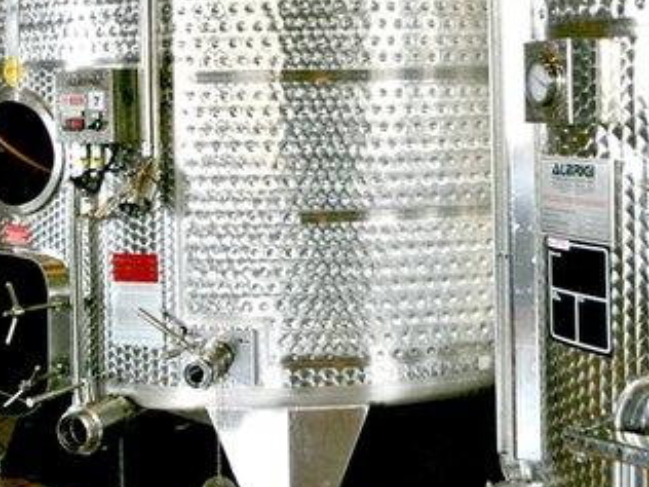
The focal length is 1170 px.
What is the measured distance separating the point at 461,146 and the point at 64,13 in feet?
5.15

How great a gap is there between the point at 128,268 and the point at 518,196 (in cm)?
154

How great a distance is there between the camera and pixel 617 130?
3.00 metres

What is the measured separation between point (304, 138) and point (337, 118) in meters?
0.13

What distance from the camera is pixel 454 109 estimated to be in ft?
13.5

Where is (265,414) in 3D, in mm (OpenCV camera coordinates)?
(-201, 580, 4087)

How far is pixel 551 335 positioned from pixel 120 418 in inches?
66.8

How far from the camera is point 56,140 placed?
4429 millimetres

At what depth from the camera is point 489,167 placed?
416 centimetres

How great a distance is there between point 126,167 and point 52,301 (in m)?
0.63

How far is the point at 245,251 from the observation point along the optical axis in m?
4.11

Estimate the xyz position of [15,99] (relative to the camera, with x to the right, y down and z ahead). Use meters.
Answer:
(-1.22, -0.57, 4.59)

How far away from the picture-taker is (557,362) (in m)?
3.36

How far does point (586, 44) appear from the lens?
10.0 ft

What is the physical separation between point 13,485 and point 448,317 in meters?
2.38

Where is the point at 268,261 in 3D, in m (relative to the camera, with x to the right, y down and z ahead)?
(-0.20, 0.06, 4.10)

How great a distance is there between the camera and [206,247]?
4.14 m

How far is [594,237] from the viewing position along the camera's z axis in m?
3.09
